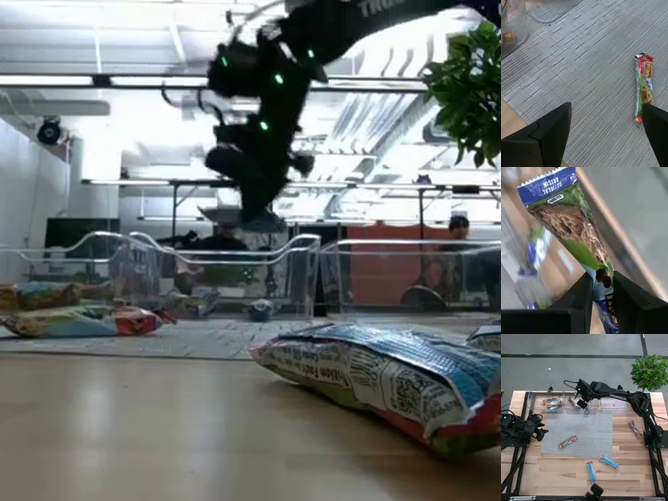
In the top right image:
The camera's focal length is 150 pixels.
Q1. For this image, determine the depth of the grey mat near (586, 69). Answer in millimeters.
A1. About 294 mm from the camera.

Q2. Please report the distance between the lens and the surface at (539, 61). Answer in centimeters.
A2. Around 29 cm.

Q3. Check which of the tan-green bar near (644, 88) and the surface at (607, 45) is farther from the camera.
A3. I think the surface at (607, 45).

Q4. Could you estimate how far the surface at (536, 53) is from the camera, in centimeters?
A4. Looks like 29 cm.

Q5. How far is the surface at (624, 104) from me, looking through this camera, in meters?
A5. About 0.28 m.

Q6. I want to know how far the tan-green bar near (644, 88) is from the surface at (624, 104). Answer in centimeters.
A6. It's about 5 cm.

